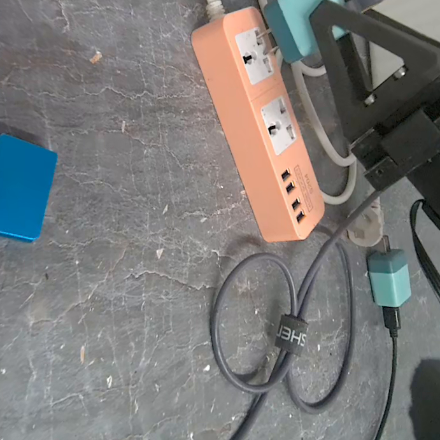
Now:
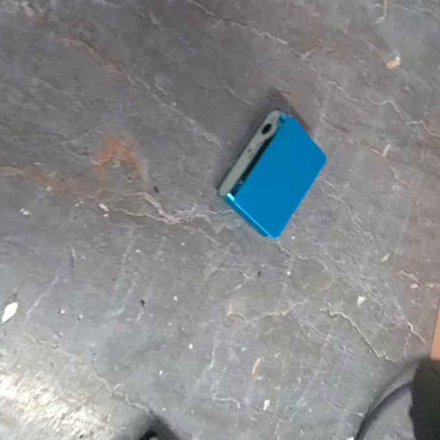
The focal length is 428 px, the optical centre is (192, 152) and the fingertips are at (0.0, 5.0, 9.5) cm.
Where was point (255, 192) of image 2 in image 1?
out of view
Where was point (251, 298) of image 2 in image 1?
[48, 300]
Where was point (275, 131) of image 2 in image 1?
out of view
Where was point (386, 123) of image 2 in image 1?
[112, 106]
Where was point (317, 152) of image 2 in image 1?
[45, 152]
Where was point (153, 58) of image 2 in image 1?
out of view
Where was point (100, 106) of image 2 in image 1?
out of view
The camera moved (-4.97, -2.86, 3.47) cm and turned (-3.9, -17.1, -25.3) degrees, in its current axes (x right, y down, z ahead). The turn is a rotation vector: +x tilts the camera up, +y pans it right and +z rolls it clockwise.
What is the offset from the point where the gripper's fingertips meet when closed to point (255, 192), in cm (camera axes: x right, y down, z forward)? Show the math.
Same point in image 1: out of view, so can't triangulate
Depth by eye ≈ 16.0 cm
Right of the camera = (x − centre x) × depth ÷ focal length = (255 − 192) × 16.0 ÷ 428 = 2.4 cm
Down from the camera = (y − centre y) × depth ÷ focal length = (192 − 152) × 16.0 ÷ 428 = 1.5 cm
Offset = (right, down, depth) − fingertips = (2.4, 1.5, 16.0) − (0.0, 5.0, 9.5) = (2.4, -3.5, 6.5) cm
Between the fingers? no
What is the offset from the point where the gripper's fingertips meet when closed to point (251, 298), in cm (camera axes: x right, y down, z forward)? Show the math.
Same point in image 1: (48, 300)
Lens distortion: small
Corrected for the turn = (48, 300) rotated by (3.9, 17.1, 25.3) degrees = (140, 217)
Shift in x = 140 − 251 = -111 px
Pixels from centre = 140 − 192 = -52 px
Depth = (focal length × move right − pixels from centre × move ahead) ÷ shift = (428 × (-4.97) − (-52) × 3.47) ÷ (-111) = (-2127.16 − (-180.44)) ÷ (-111) = -1946.72 ÷ (-111) = 17.5 cm
Right of the camera ≈ 2.4 cm
Down from the camera ≈ 5.6 cm
Offset = (right, down, depth) − fingertips = (2.4, 5.6, 17.5) − (0.0, 5.0, 9.5) = (2.4, 0.6, 8.0) cm
Between the fingers? no
